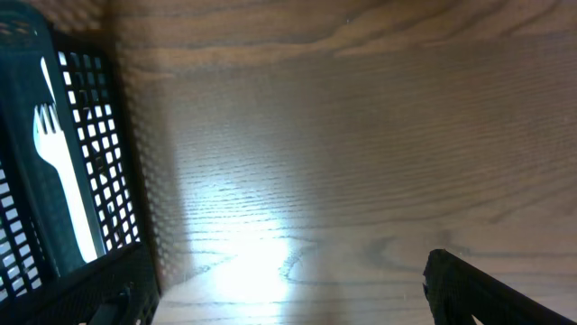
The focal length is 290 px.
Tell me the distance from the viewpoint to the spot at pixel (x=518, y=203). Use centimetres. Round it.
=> 29
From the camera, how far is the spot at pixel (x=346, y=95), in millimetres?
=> 260
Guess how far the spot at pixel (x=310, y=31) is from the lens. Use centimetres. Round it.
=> 25
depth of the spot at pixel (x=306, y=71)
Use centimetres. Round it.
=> 25
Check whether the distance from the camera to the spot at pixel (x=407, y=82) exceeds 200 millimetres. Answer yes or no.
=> yes
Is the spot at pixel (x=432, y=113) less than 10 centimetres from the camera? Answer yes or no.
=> no
